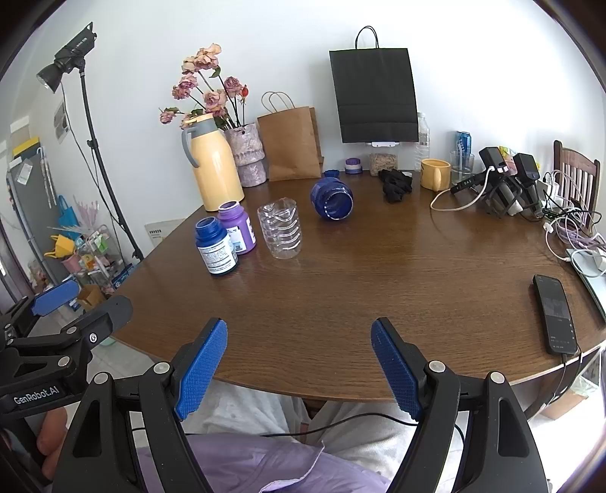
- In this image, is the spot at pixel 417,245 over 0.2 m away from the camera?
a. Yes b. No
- a
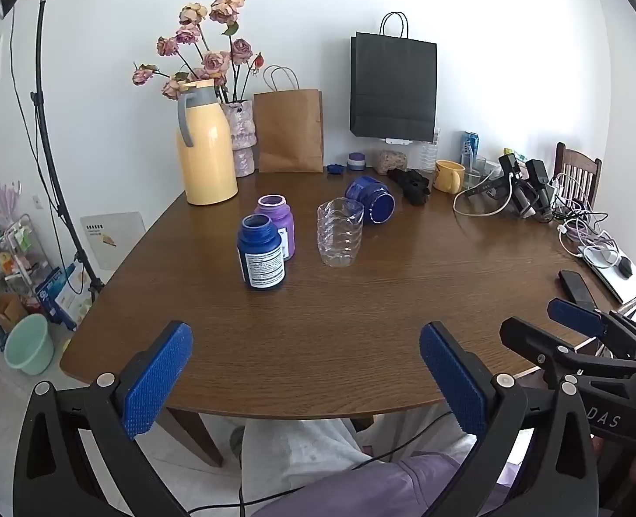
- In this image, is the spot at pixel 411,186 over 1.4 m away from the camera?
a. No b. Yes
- a
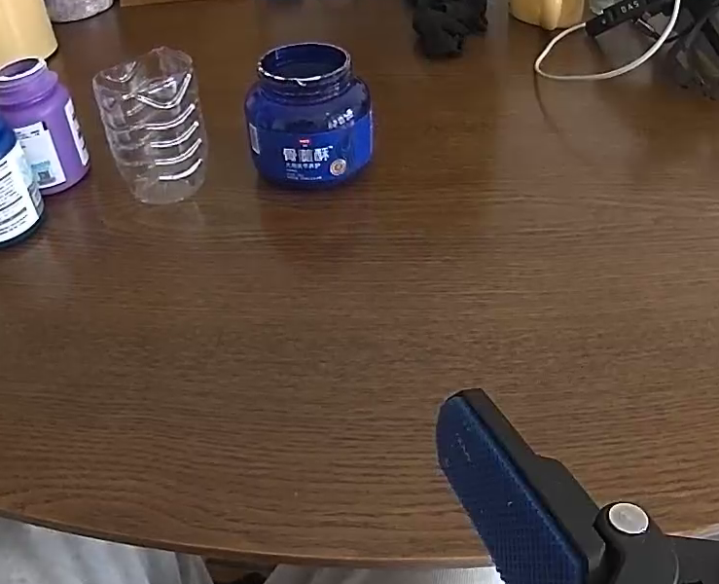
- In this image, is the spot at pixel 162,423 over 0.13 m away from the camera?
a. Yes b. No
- a
